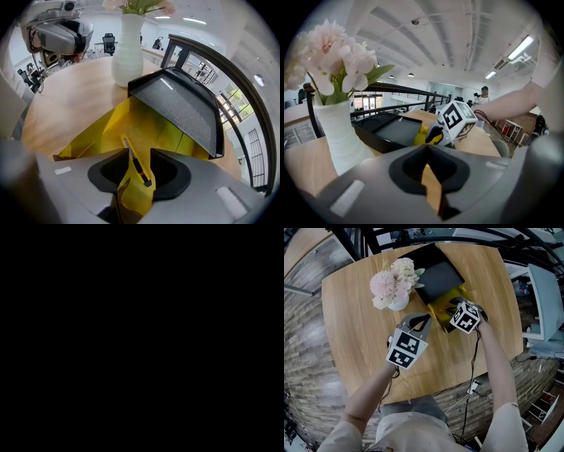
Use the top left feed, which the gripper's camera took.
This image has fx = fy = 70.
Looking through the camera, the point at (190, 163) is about 0.045 m away.
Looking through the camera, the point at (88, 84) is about 0.220 m away.
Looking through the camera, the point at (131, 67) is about 0.174 m away.
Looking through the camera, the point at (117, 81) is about 0.215 m away.
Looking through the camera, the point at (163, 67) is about 0.572 m away.
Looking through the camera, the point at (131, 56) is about 0.151 m away.
